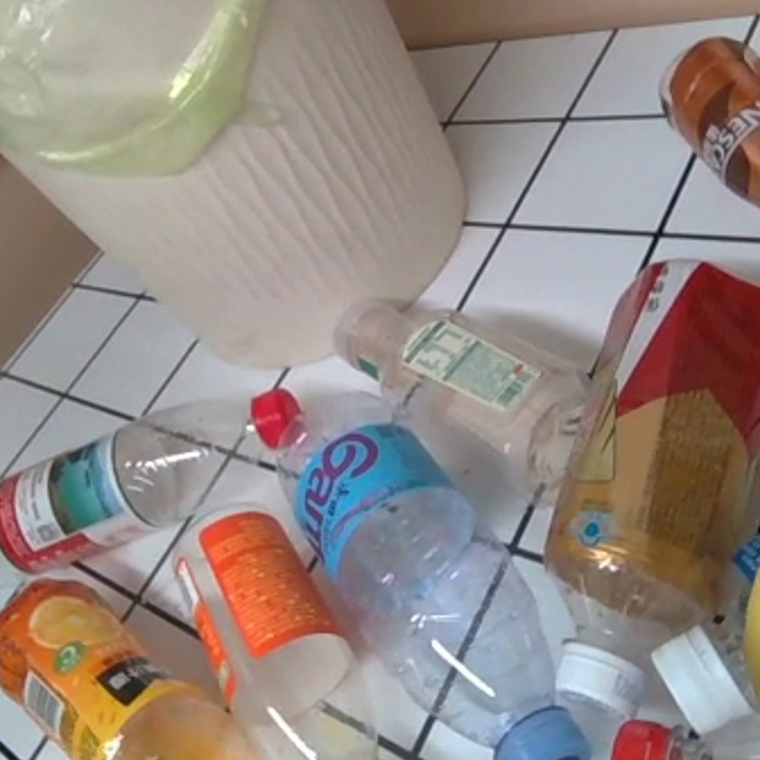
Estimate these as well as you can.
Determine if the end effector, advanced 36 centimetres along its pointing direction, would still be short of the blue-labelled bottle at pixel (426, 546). no
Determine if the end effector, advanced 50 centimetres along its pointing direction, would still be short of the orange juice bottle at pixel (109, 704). no
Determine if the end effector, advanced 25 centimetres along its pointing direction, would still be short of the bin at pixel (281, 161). yes
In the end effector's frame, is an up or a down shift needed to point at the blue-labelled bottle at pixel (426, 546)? down
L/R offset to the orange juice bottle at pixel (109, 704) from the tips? 9.6 centimetres to the left
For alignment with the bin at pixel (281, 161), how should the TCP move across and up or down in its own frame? 2.5 centimetres to the left, then 8.0 centimetres down
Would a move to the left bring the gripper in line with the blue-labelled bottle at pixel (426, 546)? no
